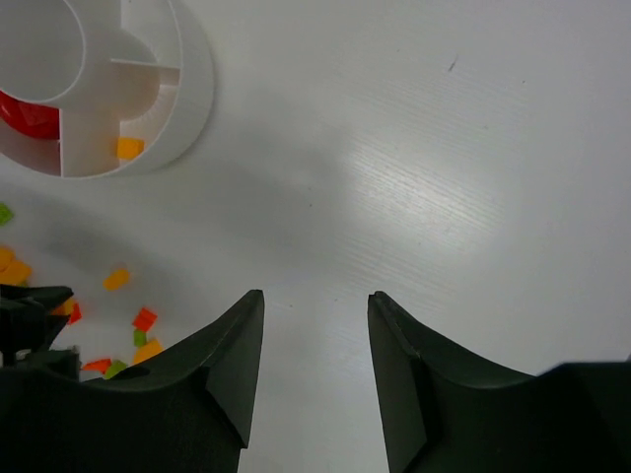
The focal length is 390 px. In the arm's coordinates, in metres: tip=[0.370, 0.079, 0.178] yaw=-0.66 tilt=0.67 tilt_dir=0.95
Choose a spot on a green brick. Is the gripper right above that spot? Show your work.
Green brick: at (139, 335)
Where the gripper would land: (324, 224)
Error right in the image ≈ -0.173 m
Error up in the image ≈ -0.102 m
Image right, in the arm's axes = (cos(yaw), sin(yaw)) = (cos(-0.66), sin(-0.66)) = (0.790, -0.613)
Image up, in the arm's axes = (-sin(yaw), cos(yaw)) = (0.613, 0.790)
Move = error right * image right + error up * image up = -0.173 * (0.790, -0.613) + (-0.102) * (0.613, 0.790) = (-0.199, 0.025) m
Target = tip + move = (0.370, 0.079) + (-0.199, 0.025) = (0.171, 0.104) m
Length of the move = sqrt((-0.199)^2 + 0.025^2) = 0.201 m
Lined up (within 0.02 m)? 0.201 >= 0.02, so no
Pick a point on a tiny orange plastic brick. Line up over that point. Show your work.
Tiny orange plastic brick: at (116, 280)
Where the gripper would land: (324, 224)
Error right in the image ≈ -0.189 m
Error up in the image ≈ -0.050 m
Image right, in the arm's axes = (cos(yaw), sin(yaw)) = (cos(-0.66), sin(-0.66)) = (0.790, -0.613)
Image up, in the arm's axes = (-sin(yaw), cos(yaw)) = (0.613, 0.790)
Move = error right * image right + error up * image up = -0.189 * (0.790, -0.613) + (-0.050) * (0.613, 0.790) = (-0.180, 0.076) m
Target = tip + move = (0.370, 0.079) + (-0.180, 0.076) = (0.190, 0.155) m
Length of the move = sqrt((-0.180)^2 + 0.076^2) = 0.195 m
Lined up before the move (within 0.02 m)? 0.195 >= 0.02, so no
